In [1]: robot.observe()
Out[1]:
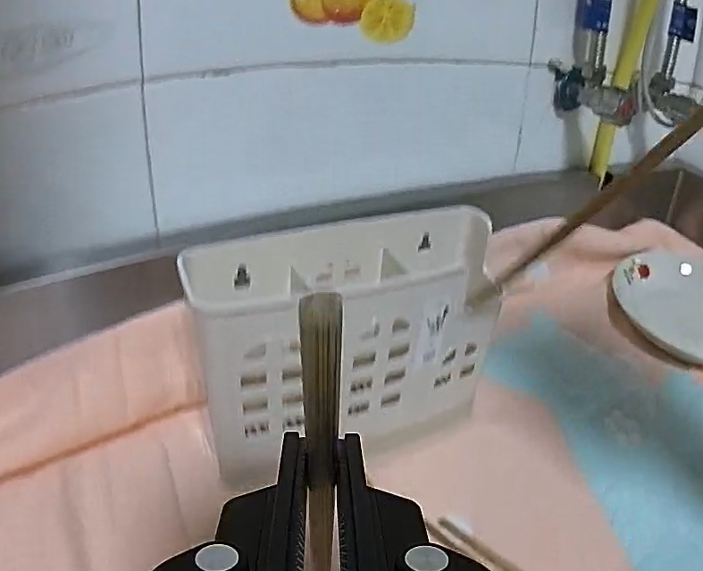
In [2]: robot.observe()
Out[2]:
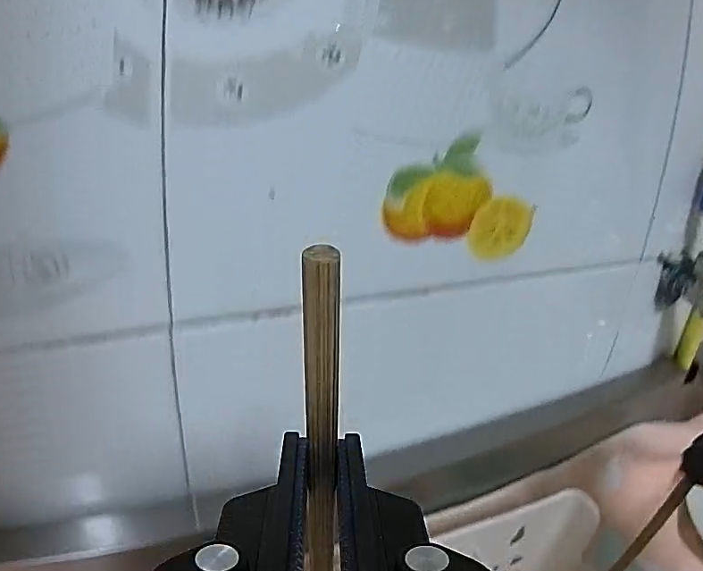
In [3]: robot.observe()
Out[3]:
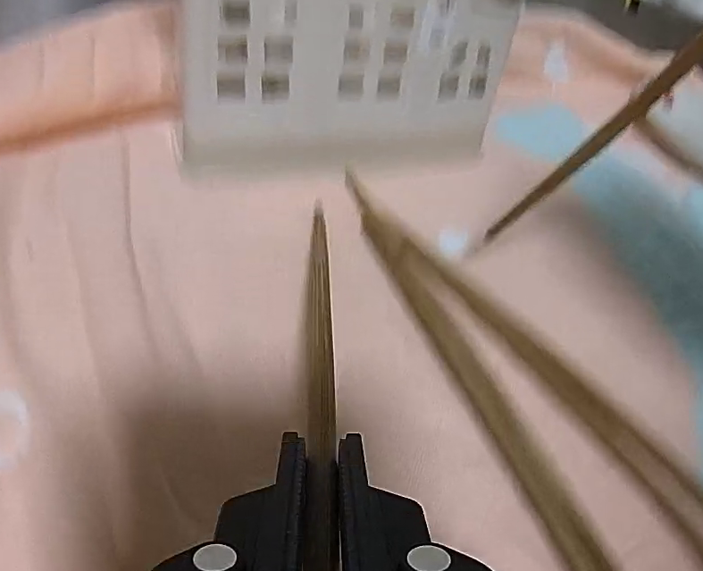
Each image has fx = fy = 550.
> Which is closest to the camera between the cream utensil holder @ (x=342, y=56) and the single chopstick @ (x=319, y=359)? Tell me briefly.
the single chopstick
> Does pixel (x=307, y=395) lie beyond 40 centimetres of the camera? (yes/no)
No
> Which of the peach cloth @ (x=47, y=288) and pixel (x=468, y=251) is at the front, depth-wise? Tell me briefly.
The peach cloth @ (x=47, y=288) sits closer.
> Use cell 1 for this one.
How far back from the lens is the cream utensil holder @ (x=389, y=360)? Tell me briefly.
Looks like 30.8 centimetres.
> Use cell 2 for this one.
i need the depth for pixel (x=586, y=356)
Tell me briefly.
Depth: 39.1 centimetres.
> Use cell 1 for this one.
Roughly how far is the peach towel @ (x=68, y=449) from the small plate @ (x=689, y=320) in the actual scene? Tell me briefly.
About 58.0 centimetres apart.
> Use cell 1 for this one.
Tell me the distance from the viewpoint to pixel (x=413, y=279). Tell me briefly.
Pixel (x=413, y=279) sits about 28.2 centimetres away.
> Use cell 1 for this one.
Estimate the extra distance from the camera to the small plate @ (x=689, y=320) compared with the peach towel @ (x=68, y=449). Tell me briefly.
Something like 18.0 centimetres.
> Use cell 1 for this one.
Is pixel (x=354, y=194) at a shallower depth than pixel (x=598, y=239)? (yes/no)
Yes
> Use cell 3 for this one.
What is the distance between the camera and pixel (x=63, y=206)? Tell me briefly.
24.6 centimetres.
